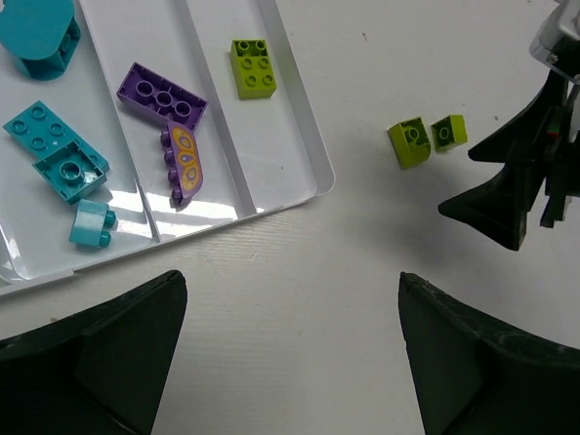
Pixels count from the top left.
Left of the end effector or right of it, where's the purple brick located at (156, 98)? In this image, the purple brick located at (156, 98) sits on the gripper's left.
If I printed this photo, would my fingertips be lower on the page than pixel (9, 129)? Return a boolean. True.
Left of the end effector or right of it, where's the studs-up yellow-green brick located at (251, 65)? In this image, the studs-up yellow-green brick located at (251, 65) sits on the gripper's left.
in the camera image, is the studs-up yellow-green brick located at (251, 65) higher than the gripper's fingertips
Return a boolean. True.
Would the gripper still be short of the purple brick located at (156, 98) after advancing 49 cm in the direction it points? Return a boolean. false
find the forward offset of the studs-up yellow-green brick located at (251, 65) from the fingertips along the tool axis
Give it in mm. The fingertips would come level with the studs-up yellow-green brick located at (251, 65) after a forward move of 255 mm.
